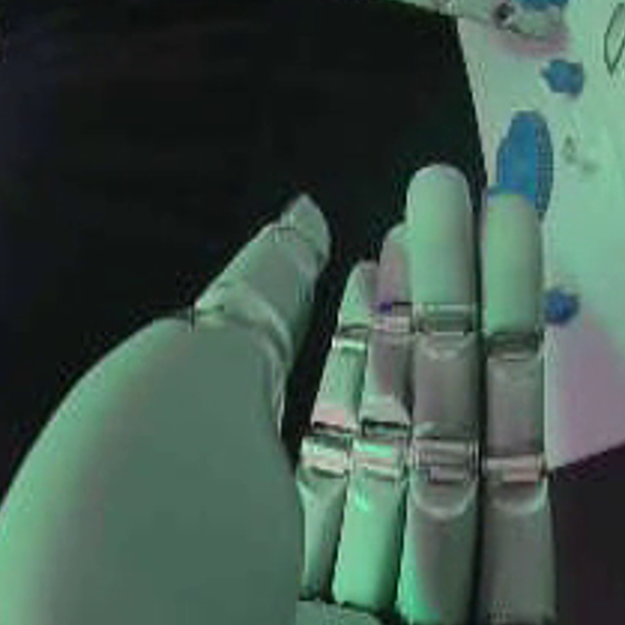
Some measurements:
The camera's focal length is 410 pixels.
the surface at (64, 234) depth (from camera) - 95.6 cm
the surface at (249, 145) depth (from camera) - 103.3 cm
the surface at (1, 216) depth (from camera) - 99.0 cm
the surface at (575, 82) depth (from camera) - 16.0 cm
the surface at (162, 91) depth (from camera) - 114.1 cm
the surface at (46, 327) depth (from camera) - 85.6 cm
